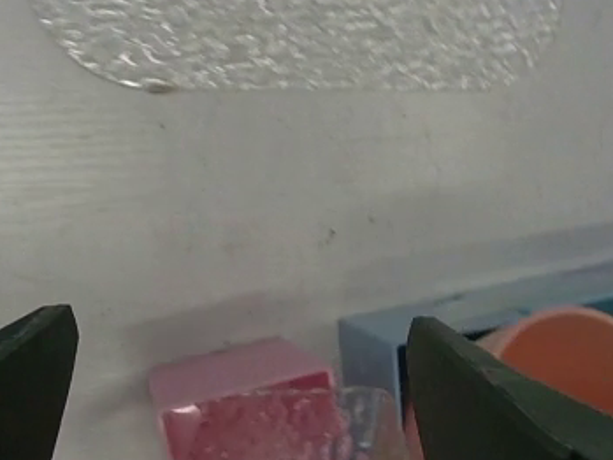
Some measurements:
Question: Say whether the spot at pixel (527, 220) is located less than 0.19 m from the camera that shot this.
Answer: no

Question: Is the distance from the camera to the spot at pixel (554, 441) smaller than the distance from the camera to the spot at pixel (7, 445)?
Answer: yes

Question: Check which of the spot at pixel (392, 30) and the spot at pixel (67, 371) is farther from the camera.
Answer: spot at pixel (392, 30)

Question: Could you work out the distance between the spot at pixel (554, 441) and the spot at pixel (392, 30) (m)?
Answer: 0.323

Question: Camera distance of the spot at pixel (313, 325) (m)?
Answer: 0.363

Question: What's the z-distance of the spot at pixel (533, 243) from the camera (m)?
Answer: 0.412

Question: Estimate the distance that separates the spot at pixel (313, 325) and the spot at pixel (7, 445). Give it in m.
Answer: 0.260

